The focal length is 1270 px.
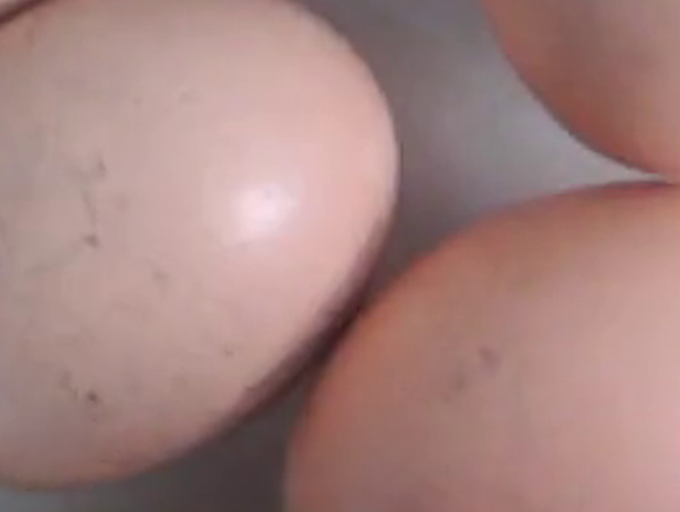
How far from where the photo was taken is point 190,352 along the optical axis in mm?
107

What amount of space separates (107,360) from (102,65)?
2.4 cm

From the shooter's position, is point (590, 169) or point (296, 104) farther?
point (590, 169)

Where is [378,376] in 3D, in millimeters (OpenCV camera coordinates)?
(3, 10, 107)

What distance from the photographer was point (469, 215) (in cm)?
15.0

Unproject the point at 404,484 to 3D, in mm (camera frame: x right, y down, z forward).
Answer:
(5, 18, 102)

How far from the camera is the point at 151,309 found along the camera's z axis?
105 mm

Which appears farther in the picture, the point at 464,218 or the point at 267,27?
the point at 464,218

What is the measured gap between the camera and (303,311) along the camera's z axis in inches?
4.38

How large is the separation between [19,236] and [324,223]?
0.95 inches

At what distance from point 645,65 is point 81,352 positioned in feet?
0.165

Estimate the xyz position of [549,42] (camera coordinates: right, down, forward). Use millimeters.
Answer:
(17, -17, 101)

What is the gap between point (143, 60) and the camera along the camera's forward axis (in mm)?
108

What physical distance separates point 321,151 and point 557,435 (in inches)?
1.26

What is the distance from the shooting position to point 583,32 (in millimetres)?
98

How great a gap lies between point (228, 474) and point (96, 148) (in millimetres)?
65

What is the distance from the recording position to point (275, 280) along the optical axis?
0.355ft

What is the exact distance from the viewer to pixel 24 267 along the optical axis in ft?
0.346

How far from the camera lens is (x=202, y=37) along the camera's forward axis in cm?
11.0
